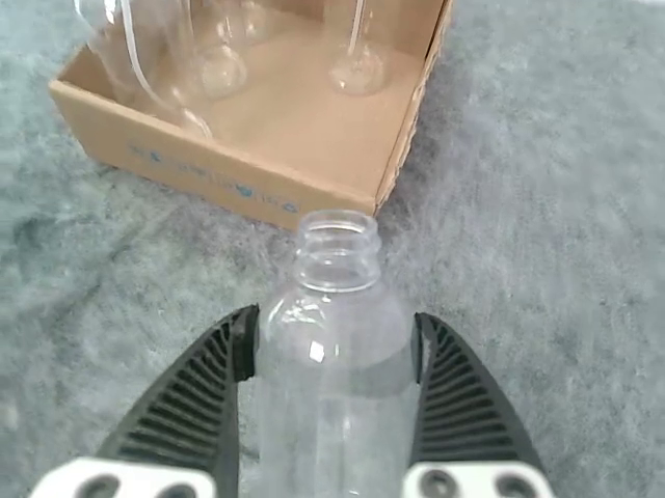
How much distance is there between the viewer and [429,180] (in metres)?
0.30

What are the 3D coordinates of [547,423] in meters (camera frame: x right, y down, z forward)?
(0.105, 0.089, 0.240)

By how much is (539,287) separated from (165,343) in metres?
0.21

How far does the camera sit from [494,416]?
9.3 cm

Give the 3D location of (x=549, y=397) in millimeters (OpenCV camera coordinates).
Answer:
(109, 78, 247)

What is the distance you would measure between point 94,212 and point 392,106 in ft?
0.67

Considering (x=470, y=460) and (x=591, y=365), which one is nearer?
(x=470, y=460)

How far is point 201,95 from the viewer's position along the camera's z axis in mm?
309

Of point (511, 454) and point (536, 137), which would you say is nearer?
point (511, 454)

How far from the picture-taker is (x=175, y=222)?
0.873 ft

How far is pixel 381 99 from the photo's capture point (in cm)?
33.2

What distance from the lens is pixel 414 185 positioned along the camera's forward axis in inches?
11.88

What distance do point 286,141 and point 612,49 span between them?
0.944ft

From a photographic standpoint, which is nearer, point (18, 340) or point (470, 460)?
point (470, 460)

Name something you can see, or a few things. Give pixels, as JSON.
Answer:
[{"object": "open bottle", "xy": [329, 358]}]

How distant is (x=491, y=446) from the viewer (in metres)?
0.09

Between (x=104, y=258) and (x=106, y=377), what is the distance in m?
0.07

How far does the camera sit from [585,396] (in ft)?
0.82
